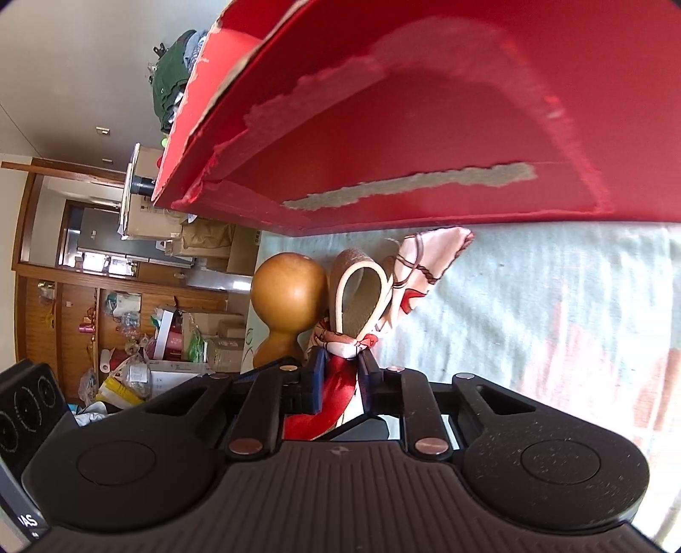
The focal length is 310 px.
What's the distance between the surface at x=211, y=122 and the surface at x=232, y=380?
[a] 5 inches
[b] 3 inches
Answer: b
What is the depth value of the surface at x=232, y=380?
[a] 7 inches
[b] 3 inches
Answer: b
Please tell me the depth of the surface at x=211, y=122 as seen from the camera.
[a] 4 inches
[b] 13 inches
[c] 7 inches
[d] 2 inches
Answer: a
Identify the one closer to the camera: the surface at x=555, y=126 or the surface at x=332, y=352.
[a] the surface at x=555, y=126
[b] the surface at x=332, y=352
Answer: a
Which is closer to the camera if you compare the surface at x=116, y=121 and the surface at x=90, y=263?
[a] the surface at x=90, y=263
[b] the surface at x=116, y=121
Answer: b
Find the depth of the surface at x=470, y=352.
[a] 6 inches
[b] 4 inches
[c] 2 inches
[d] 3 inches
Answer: a
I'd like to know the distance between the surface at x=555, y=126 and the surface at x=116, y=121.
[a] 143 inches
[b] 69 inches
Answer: b
